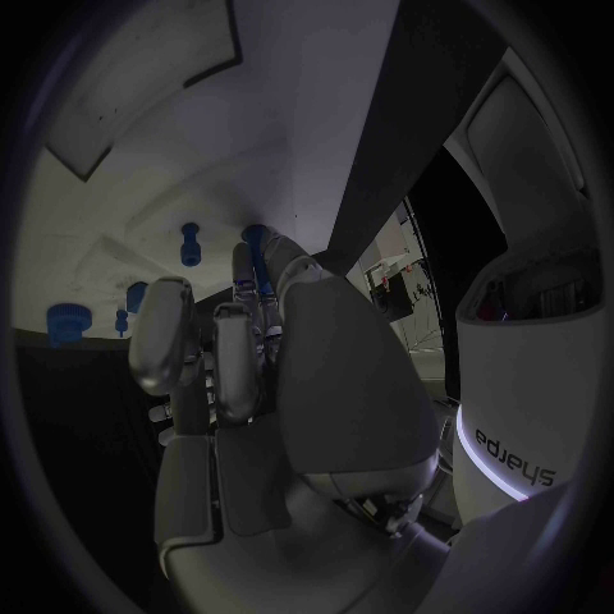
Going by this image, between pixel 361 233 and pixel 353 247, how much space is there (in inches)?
1.72

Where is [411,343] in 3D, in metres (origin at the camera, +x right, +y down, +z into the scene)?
(2.686, 0.728, 3.740)

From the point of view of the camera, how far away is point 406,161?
0.120 m

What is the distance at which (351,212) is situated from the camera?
17.6cm

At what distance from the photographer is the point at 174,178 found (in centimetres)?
6.4

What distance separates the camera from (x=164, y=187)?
0.210ft

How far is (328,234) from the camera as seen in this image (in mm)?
204

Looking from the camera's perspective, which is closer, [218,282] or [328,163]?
[328,163]

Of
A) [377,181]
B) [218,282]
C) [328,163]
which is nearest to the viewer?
[328,163]

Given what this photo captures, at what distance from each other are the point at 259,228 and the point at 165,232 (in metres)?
0.069

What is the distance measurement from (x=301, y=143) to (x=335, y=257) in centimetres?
22.2

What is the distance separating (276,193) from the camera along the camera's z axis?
0.105 meters

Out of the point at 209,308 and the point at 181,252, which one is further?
the point at 209,308

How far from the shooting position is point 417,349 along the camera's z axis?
11.832 ft

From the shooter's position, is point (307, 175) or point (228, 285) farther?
point (228, 285)

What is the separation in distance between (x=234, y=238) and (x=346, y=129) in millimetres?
105

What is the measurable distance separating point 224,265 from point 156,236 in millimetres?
82

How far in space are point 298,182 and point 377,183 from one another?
8.5 centimetres

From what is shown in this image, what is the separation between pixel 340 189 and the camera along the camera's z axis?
134 millimetres

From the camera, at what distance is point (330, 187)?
0.418ft

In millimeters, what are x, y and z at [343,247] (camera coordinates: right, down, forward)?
(65, -76, 266)

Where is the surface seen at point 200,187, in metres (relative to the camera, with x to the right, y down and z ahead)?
(-0.055, -0.051, 0.074)

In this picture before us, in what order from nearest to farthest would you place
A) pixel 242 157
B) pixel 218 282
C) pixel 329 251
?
pixel 242 157
pixel 218 282
pixel 329 251
